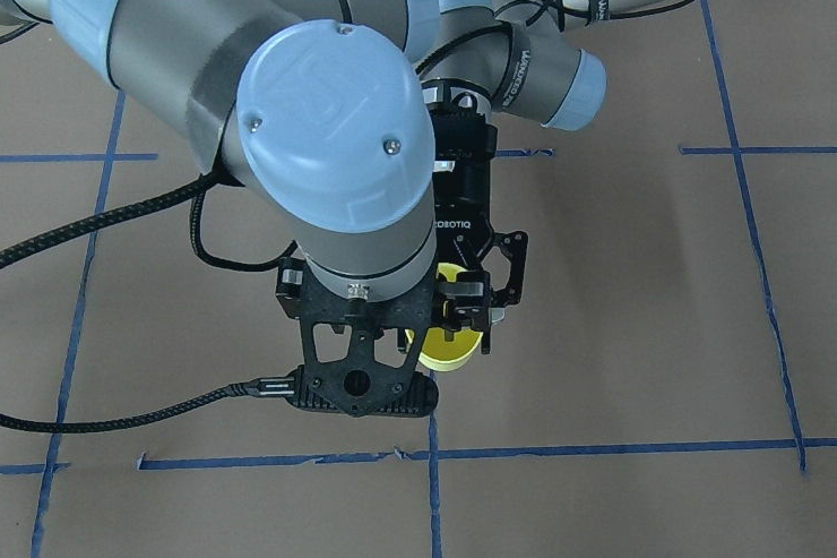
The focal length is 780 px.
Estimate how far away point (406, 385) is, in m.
0.439
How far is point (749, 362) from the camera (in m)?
0.895
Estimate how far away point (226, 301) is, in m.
0.899
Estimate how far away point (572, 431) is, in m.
0.852
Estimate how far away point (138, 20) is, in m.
0.334
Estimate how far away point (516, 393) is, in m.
0.869
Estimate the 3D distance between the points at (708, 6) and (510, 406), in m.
0.687
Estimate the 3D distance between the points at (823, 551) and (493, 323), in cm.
43.9
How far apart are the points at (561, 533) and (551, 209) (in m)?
0.400
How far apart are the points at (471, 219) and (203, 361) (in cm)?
38.2
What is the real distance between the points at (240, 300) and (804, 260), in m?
0.680
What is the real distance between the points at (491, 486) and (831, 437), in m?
0.381
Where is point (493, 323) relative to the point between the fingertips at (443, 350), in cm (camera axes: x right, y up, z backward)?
4.2, 2.3, 0.4
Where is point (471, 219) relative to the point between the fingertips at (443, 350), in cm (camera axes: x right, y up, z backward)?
2.3, 11.3, -0.5
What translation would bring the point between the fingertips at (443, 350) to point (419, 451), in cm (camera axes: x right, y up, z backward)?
-3.6, -10.5, -16.9
